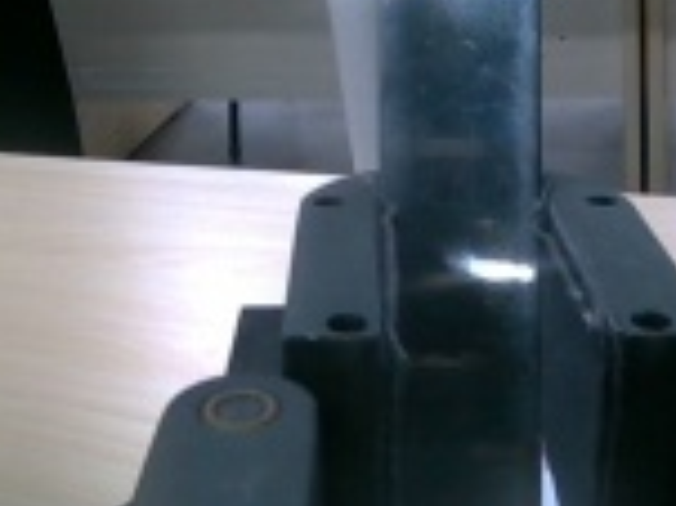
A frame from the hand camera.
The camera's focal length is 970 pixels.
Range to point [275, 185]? About 60.3 centimetres.
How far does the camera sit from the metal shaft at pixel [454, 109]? About 9.8 centimetres.
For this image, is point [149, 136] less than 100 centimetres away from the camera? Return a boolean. False
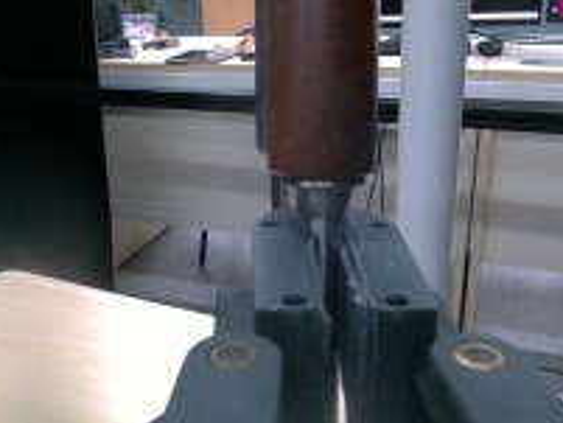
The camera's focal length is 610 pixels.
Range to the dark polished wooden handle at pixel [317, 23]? About 9.5 centimetres.
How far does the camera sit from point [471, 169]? About 149.6 centimetres.
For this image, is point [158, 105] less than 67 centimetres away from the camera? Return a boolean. False
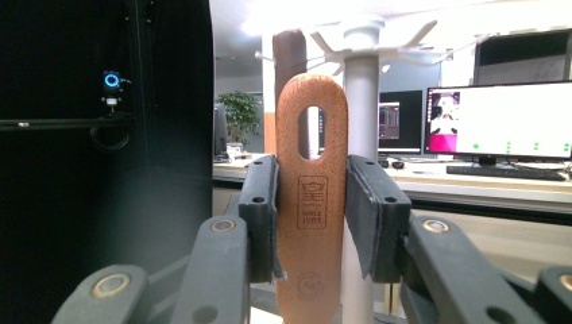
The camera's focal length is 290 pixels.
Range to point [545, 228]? About 117.3 centimetres.
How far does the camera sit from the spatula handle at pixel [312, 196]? About 9.7 centimetres.
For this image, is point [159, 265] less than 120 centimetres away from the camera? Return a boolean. False
